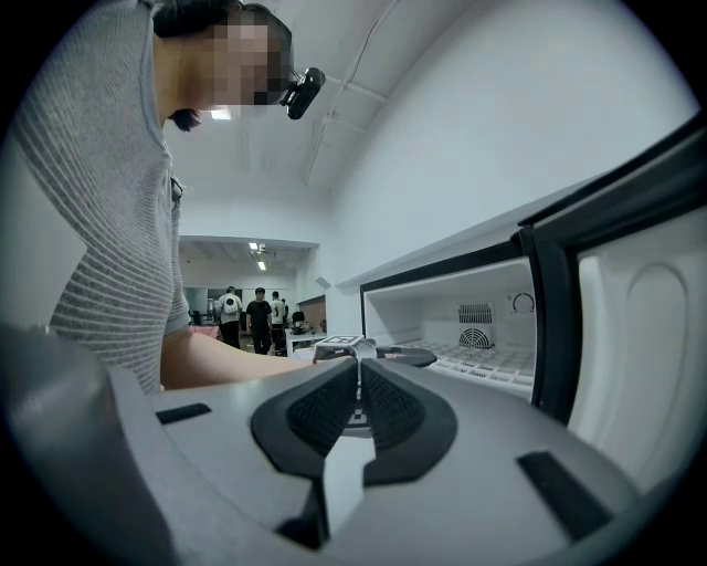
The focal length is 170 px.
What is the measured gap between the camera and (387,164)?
118.0cm

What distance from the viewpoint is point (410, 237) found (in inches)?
39.14

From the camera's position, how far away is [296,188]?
2.160 m

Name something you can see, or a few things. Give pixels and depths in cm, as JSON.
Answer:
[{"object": "shelf", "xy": [486, 359], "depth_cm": 25.2}]

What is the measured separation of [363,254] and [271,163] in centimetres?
190.5

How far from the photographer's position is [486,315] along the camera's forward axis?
1.080 feet

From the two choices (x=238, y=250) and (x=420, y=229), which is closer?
(x=420, y=229)

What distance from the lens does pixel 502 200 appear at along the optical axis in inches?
20.18

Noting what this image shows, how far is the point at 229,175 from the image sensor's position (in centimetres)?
174.2

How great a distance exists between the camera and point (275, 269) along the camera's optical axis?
4.169 metres

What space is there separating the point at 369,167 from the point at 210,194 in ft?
6.599

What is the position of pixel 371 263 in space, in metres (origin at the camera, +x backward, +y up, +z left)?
(-1.375, 0.118, -0.109)

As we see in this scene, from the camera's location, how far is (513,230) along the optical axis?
0.538 meters

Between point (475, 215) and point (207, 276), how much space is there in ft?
17.201

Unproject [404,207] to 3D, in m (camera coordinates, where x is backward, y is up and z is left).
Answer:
(-1.032, 0.461, -0.303)

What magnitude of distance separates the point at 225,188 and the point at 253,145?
663mm

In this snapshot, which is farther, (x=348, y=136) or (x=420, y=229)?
(x=348, y=136)

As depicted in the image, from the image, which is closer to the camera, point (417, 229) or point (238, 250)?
point (417, 229)
